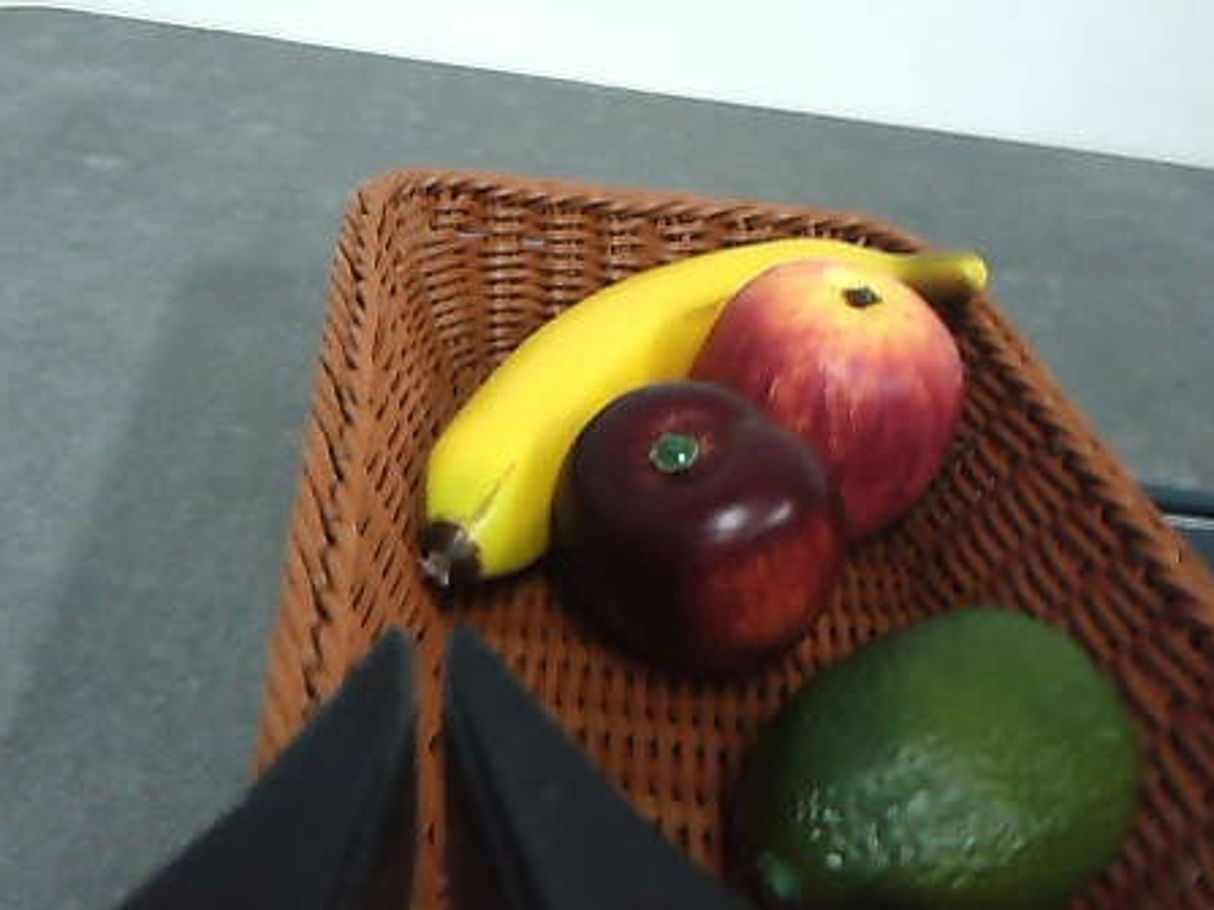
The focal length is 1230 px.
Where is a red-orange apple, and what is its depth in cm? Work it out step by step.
Pixel: (835, 346)
Endpoints: (754, 281), (938, 469)
Span in pixels = √((938 - 754)² + (469 - 281)²) = 263 px
Physical span ≈ 6.8 cm
Distance = focal length × physical span / span in pixels = 1230 × 6.8 / 263 = 31.8 cm
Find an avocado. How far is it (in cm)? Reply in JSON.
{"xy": [938, 789], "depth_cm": 21.3}
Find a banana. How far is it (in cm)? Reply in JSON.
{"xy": [636, 332], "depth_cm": 34.8}
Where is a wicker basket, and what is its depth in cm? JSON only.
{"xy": [1036, 522], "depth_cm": 30.7}
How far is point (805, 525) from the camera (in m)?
0.261
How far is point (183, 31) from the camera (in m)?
0.717
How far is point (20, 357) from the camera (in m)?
0.393
